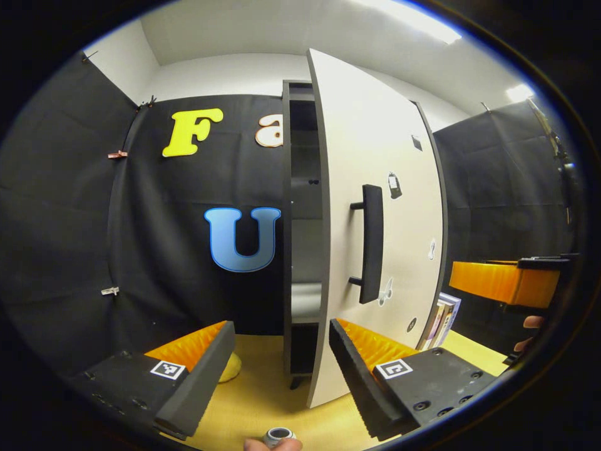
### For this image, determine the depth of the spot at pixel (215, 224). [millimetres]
~785 mm.

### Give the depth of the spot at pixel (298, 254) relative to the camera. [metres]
~0.688 m.

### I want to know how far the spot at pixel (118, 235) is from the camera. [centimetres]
~63.9 cm.

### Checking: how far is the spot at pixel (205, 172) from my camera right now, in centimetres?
~78.3 cm.

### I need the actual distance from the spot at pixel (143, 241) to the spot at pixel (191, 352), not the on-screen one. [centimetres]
~89.8 cm.

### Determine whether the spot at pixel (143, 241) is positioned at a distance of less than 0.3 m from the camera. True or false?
False.

